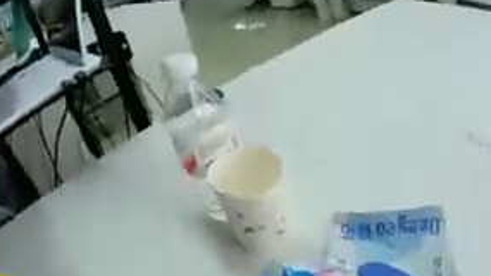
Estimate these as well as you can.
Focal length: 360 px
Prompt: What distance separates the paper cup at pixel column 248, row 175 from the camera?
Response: Roughly 31.8 cm.

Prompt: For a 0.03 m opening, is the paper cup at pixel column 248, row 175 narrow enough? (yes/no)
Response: No.

